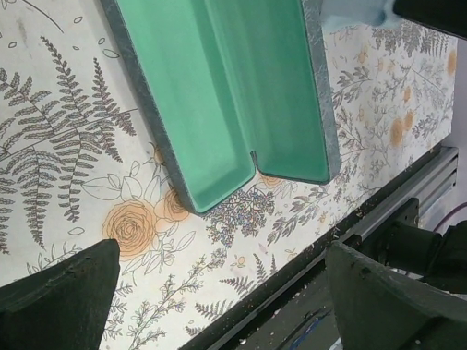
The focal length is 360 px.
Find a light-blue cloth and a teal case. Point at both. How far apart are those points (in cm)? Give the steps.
Light-blue cloth: pixel (355, 0), depth ≈ 29.7 cm
Teal case: pixel (224, 54), depth ≈ 25.0 cm
Difference in the image plane ≈ 12.7 cm
Depth difference = 29.7 − 25.0 = 4.7 cm
Total distance = √(difference in the image plane² + depth difference²) = √(12.7² + 4.7²) = 13.5 cm
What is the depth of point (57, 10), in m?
0.185
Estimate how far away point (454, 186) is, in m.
0.728
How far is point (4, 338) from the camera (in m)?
0.073
